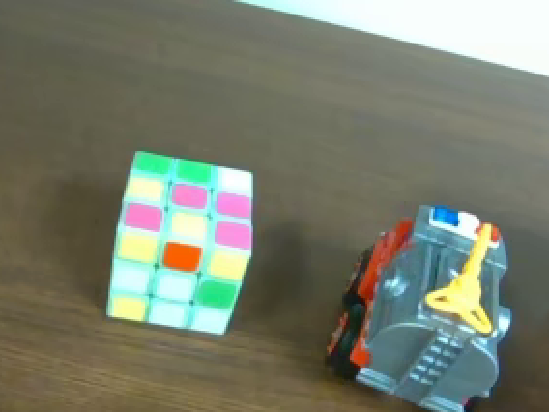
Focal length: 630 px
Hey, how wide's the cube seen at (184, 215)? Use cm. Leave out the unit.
6
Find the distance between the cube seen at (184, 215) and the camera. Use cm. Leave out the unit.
26
